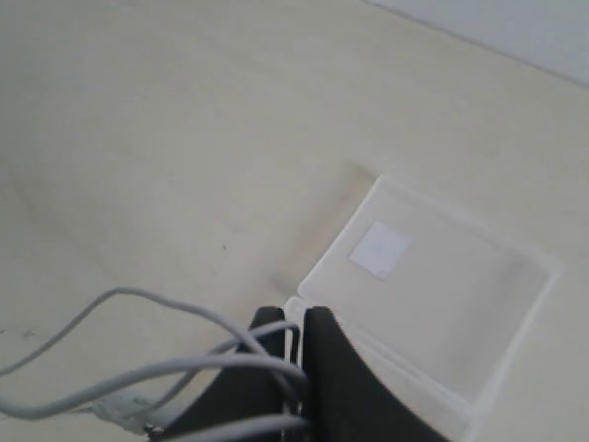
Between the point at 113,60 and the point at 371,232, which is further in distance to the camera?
the point at 113,60

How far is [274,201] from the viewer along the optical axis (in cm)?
32.1

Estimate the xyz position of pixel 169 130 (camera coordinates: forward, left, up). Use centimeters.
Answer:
(36.5, 9.4, 6.8)

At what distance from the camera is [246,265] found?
0.30 metres

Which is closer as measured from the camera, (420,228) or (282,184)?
(420,228)

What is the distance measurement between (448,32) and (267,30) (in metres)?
0.14

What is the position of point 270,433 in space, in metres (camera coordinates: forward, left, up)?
(0.069, 0.003, -0.029)

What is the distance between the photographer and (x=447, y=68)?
0.35 metres

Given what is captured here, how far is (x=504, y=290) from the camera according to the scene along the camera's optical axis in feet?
0.89

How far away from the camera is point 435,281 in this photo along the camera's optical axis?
27.7cm

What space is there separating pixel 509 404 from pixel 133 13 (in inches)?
16.41

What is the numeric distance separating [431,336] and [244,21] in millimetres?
295

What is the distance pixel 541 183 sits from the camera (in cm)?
29.7

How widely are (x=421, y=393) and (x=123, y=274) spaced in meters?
0.19

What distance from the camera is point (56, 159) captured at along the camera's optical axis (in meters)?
0.37

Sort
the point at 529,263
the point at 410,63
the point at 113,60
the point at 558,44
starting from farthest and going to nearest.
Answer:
the point at 113,60 > the point at 410,63 > the point at 558,44 > the point at 529,263

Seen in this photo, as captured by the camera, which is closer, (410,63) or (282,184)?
(282,184)

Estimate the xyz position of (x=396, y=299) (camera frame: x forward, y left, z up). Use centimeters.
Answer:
(27.6, -5.7, -4.4)

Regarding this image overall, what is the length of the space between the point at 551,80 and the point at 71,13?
1.331 ft

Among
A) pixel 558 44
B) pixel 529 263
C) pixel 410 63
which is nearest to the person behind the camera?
pixel 529 263

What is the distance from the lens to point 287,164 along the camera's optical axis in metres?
0.33

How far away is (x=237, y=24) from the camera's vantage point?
1.339 ft

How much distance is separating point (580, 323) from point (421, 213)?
10.0cm
